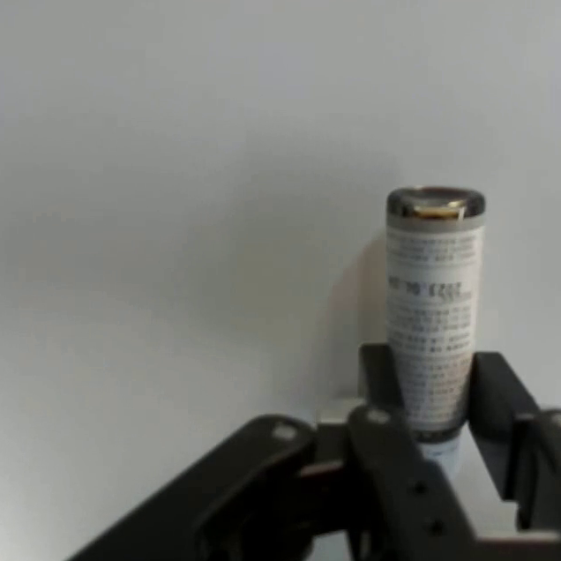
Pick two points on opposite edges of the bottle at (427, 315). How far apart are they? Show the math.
True span ≈ 2.2 cm
Opposite edges: (386, 313), (476, 319)
Span in the image = √((476 − 386)² + (319 − 313)²) = 90 px
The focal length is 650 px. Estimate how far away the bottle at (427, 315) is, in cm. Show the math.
Distance = focal length × true span ÷ span in the image = 650 × 2.2 ÷ 90 = 15.9 cm
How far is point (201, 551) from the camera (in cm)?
9.2
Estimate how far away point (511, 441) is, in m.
0.136
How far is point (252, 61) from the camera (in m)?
0.167
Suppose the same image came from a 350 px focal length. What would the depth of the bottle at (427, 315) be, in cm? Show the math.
Distance = focal length × true span ÷ span in the image = 350 × 2.2 ÷ 90 = 8.6 cm
